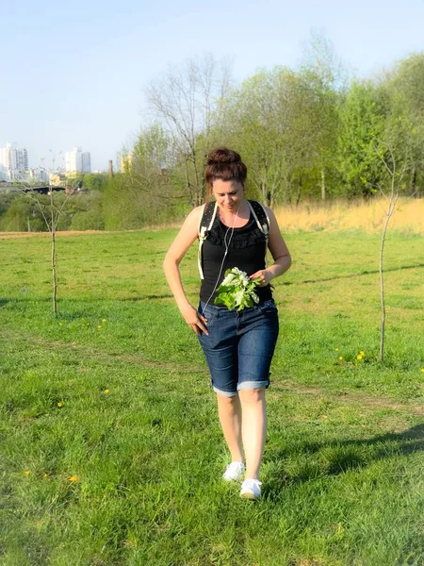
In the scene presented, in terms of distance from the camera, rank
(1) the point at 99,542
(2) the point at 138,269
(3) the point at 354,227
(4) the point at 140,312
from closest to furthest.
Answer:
(1) the point at 99,542, (4) the point at 140,312, (2) the point at 138,269, (3) the point at 354,227

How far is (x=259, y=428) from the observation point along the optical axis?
10.9 feet

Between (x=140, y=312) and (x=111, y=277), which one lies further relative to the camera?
(x=111, y=277)

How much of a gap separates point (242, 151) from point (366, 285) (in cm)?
1230

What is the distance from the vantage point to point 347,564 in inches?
105

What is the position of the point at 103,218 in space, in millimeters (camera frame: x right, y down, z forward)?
(-9371, -5558, 52094)

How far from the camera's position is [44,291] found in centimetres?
1458

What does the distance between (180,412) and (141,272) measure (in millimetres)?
13988

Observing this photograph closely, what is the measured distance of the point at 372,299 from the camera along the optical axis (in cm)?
1312

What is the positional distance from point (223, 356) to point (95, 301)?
9936mm

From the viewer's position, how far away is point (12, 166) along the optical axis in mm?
13305

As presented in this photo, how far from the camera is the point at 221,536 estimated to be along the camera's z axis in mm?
2865

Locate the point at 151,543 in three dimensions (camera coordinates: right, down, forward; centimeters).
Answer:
(-28, 122, 283)

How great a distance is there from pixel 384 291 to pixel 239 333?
11.7 m

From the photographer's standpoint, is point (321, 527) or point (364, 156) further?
point (364, 156)

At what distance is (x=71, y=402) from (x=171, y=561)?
2.54 m

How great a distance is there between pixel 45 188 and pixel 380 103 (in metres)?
28.5

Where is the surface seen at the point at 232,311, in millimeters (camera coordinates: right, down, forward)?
(112, 159, 3350)

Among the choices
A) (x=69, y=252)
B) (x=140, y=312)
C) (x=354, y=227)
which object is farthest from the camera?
(x=354, y=227)

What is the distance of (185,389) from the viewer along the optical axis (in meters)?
6.10

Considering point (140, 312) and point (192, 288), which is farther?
point (192, 288)

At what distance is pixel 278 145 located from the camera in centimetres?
2853

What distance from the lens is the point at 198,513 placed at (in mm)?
3068
